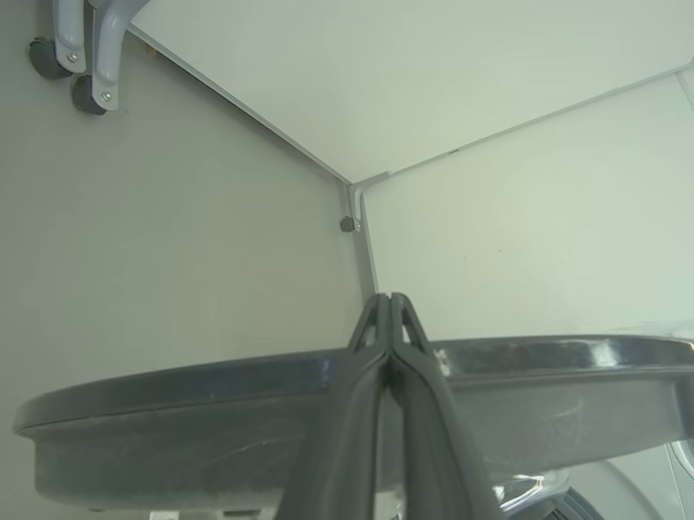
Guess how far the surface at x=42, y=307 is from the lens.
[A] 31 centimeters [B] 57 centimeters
[B] 57 centimeters

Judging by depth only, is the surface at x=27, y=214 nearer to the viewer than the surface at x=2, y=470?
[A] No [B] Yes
[A] No

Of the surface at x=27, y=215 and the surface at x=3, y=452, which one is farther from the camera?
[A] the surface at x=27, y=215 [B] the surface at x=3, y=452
[A] the surface at x=27, y=215

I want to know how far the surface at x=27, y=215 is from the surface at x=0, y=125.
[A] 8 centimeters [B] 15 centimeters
[B] 15 centimeters

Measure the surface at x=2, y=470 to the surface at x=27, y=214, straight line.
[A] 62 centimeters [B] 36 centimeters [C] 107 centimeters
[B] 36 centimeters

